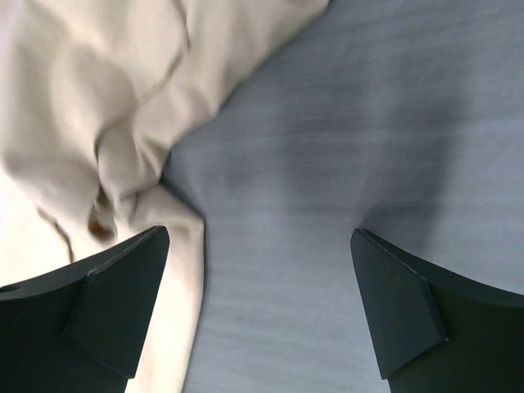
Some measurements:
Tell me the sideways distance I'd have to cover to line up with the tan cloth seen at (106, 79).
=> In the left-right direction, the tan cloth is displaced from the claw by 76 mm to the left.
What's the along-axis gap between the gripper tips and the tan cloth?
=> Along the gripper's pointing direction, the tan cloth lies ahead of the fingertips by 65 mm.
